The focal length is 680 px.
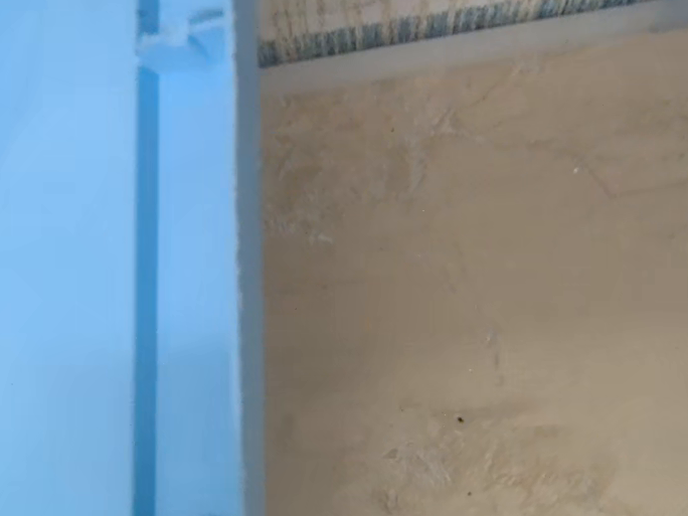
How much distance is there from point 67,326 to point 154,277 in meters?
0.023

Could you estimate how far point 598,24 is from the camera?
0.365 metres

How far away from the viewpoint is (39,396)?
0.113 metres

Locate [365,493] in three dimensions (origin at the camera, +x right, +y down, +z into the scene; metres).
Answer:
(0.007, 0.086, 0.260)

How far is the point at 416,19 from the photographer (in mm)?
370

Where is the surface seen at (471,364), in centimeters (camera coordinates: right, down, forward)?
(4.9, 4.2, 28.1)

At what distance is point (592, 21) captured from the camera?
0.366m

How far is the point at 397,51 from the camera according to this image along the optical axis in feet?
1.167

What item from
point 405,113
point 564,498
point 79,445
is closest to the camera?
point 79,445

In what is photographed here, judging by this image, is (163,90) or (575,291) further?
(575,291)

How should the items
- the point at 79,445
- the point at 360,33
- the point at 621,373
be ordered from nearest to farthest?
the point at 79,445
the point at 621,373
the point at 360,33

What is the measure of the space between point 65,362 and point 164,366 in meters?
0.025

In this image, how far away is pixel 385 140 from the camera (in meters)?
0.330

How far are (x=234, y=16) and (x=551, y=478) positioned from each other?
0.711 ft

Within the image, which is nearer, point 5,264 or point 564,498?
point 5,264

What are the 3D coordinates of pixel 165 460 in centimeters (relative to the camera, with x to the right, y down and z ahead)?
(-2.7, 2.8, 9.6)

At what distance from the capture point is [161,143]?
108mm

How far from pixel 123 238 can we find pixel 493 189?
0.747ft

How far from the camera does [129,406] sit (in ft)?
0.346

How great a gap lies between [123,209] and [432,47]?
0.271m

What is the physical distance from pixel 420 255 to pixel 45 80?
19.8cm

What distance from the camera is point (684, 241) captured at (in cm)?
30.1
